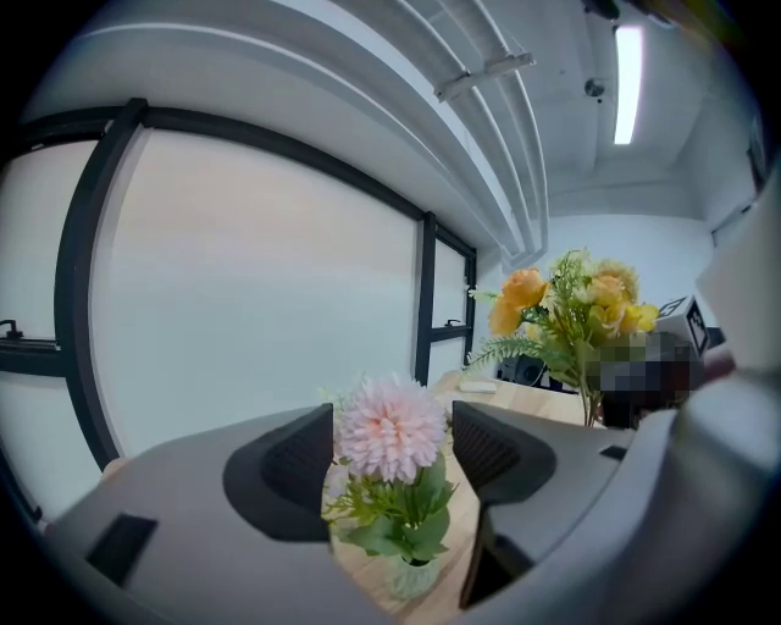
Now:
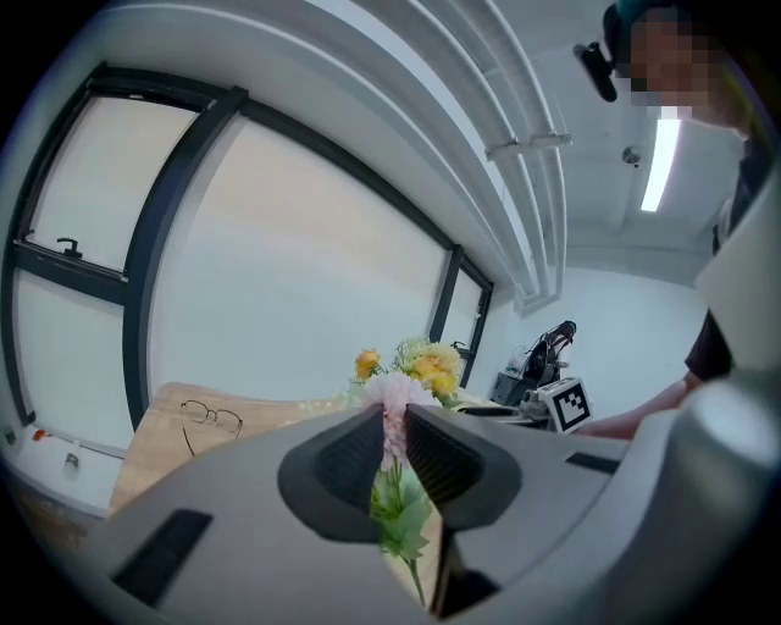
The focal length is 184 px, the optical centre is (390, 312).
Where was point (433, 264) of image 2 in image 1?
[405, 240]
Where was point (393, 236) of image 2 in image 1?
[349, 215]
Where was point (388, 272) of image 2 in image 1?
[352, 259]
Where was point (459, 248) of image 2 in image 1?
[430, 216]
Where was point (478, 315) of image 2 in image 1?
[467, 286]
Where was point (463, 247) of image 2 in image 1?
[434, 213]
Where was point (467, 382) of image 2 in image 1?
[470, 360]
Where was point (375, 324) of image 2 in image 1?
[351, 323]
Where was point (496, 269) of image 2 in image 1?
[475, 231]
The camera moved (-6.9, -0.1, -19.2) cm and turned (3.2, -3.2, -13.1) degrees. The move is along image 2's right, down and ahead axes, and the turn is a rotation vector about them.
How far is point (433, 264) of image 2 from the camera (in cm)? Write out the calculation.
Match in image 1: (405, 240)
Lens distortion: small
Corrected for the turn = (405, 240) rotated by (-3.2, 3.2, 13.1) degrees = (430, 257)
Parallax in y = 257 - 264 = -7 px, too small to triangulate
Depth by eye: about 139.1 cm
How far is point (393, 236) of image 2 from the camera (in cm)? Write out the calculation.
Match in image 1: (349, 215)
Lens distortion: too large to triangulate
Depth by eye: about 110.2 cm
